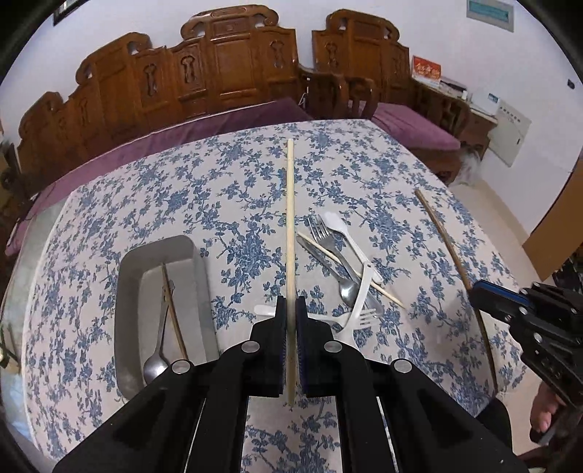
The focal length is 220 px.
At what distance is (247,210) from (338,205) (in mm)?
158

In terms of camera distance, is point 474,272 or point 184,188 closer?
point 474,272

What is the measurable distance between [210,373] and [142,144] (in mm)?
1180

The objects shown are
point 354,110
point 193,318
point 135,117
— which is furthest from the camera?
point 135,117

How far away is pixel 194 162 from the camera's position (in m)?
0.48

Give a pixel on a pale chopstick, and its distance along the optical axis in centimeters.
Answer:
(290, 226), 15.4 centimeters

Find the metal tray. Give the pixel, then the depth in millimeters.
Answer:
(127,291), 249 millimeters

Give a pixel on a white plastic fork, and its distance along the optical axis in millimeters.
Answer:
[358, 316], 263 millimeters

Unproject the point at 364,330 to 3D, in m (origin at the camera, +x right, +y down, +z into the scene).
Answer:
(0.091, 0.103, 0.255)

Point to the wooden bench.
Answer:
(218, 65)

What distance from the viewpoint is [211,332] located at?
9.44 inches

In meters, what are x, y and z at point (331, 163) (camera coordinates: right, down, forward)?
(0.090, -0.188, 0.468)

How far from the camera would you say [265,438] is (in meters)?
0.18

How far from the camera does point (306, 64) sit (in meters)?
0.99

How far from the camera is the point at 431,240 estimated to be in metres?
0.34

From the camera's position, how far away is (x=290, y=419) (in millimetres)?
192

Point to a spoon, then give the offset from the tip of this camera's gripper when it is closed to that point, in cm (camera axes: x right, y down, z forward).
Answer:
(156,360), offset (-16.8, 10.7, 8.7)

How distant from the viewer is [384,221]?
1.191ft

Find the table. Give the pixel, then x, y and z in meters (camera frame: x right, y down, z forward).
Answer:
(109,204), at (-0.448, -0.107, 0.412)

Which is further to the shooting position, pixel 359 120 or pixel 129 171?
pixel 359 120

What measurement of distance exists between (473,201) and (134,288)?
1813 mm

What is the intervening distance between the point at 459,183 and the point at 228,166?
1.66 m

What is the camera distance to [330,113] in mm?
749
